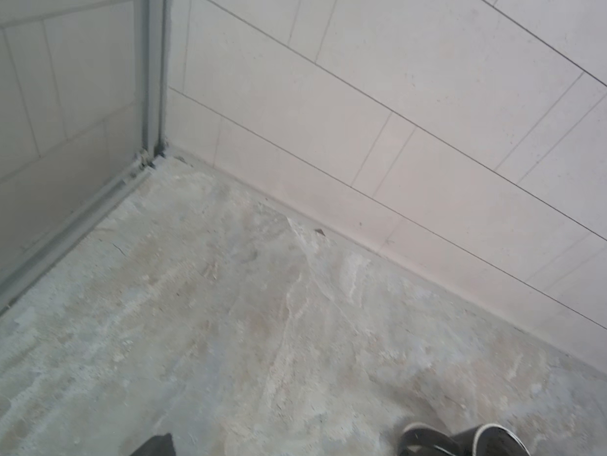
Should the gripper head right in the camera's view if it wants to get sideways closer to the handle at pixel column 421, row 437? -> Yes.
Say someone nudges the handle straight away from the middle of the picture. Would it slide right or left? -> Right.
